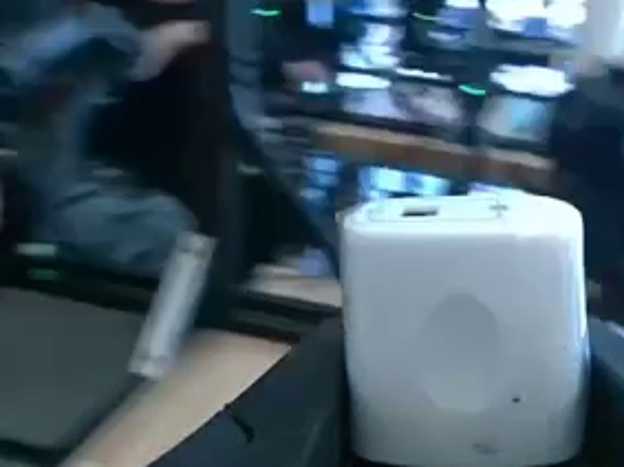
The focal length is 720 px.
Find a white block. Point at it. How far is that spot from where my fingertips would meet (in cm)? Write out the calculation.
Where the fingertips would meet: pixel (471, 355), depth ≈ 10.9 cm
White block: pixel (464, 362), depth ≈ 8.6 cm
Forward = object depth - fingertip depth = 8.6 - 10.9 = -2.3 cm
Right of the fingertips ≈ -0.3 cm
Down from the fingertips ≈ -0.3 cm
Straight-line distance = √(forward² + right² + down²) = √((-2.3)² + (-0.3)² + (-0.3)²) = 2.3 cm
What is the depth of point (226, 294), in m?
0.764
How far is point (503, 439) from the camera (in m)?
0.086
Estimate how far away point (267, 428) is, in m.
0.071
